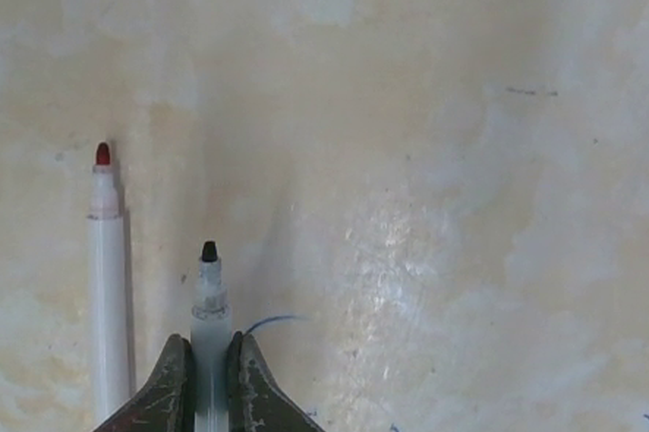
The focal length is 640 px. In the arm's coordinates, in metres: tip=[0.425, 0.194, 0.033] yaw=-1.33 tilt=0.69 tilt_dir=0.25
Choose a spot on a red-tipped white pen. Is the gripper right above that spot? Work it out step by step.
Red-tipped white pen: at (107, 239)
Going straight down, the gripper lands at: (219, 332)
Offset right in the image ≈ -0.027 m
Offset up in the image ≈ 0.025 m
Image right, in the arm's axes = (cos(yaw), sin(yaw)) = (cos(-1.33), sin(-1.33)) = (0.238, -0.971)
Image up, in the arm's axes = (-sin(yaw), cos(yaw)) = (0.971, 0.238)
Move = offset right × image right + offset up × image up = -0.027 × (0.238, -0.971) + 0.025 × (0.971, 0.238) = (0.018, 0.032) m
Target = tip + move = (0.425, 0.194) + (0.018, 0.032) = (0.443, 0.226) m
Length of the move = √(0.018² + 0.032²) = 0.037 m
Lined up (within 0.02 m)? 0.037 ≥ 0.02, so no
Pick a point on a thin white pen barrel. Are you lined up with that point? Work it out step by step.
Thin white pen barrel: at (210, 312)
Going straight down, the gripper lands at: (219, 332)
Offset right in the image ≈ -0.001 m
Offset up in the image ≈ 0.012 m
Image right, in the arm's axes = (cos(yaw), sin(yaw)) = (cos(-1.33), sin(-1.33)) = (0.238, -0.971)
Image up, in the arm's axes = (-sin(yaw), cos(yaw)) = (0.971, 0.238)
Move = offset right × image right + offset up × image up = -0.001 × (0.238, -0.971) + 0.012 × (0.971, 0.238) = (0.011, 0.004) m
Target = tip + move = (0.425, 0.194) + (0.011, 0.004) = (0.436, 0.198) m
Length of the move = √(0.011² + 0.004²) = 0.012 m
Lined up (within 0.02 m)? 0.012 < 0.02, so yes
